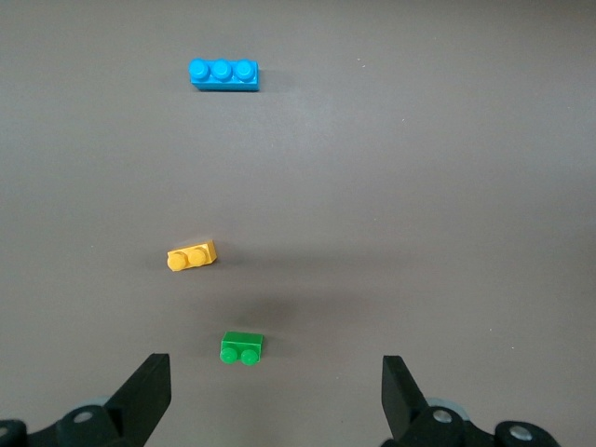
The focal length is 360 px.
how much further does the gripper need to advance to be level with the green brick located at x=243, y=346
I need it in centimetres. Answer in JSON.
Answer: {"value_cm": 38.7}
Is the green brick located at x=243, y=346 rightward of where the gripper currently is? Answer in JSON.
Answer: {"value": false}
